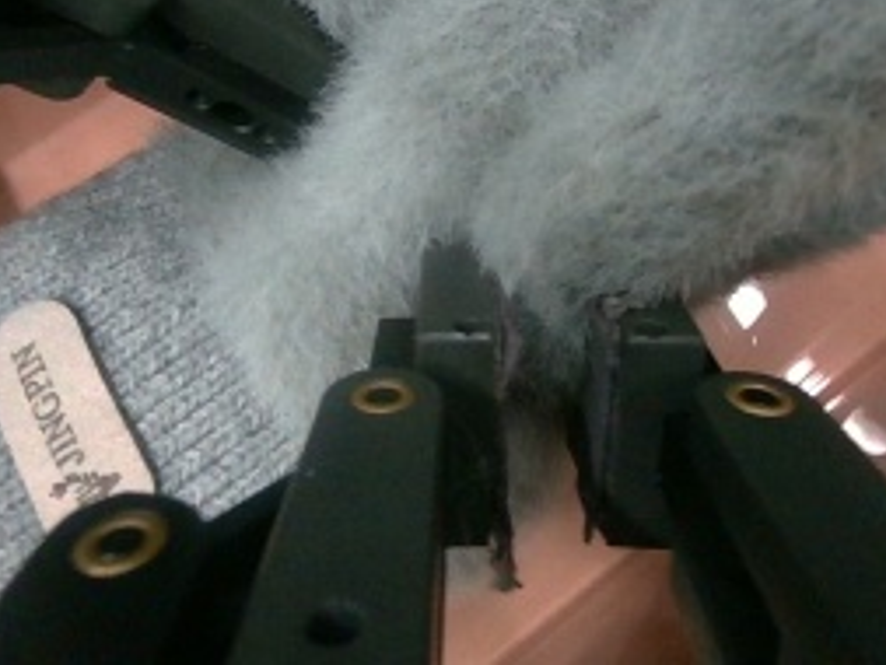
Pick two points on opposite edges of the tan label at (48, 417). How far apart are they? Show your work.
Actual size ~ 1.3 cm
Endpoints: (8, 437), (106, 390)
Size in pixels = sqrt((106 - 8)**2 + (437 - 390)**2) = 109 px
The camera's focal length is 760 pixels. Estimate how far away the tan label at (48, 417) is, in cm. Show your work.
Depth = focal length * actual size / size in pixels = 760 * 1.3 / 109 = 9.1 cm
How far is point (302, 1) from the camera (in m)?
0.09
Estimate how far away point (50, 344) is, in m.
0.09
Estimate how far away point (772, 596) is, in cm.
5.4
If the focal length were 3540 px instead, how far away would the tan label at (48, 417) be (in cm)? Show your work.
Depth = focal length * actual size / size in pixels = 3540 * 1.3 / 109 = 42.2 cm
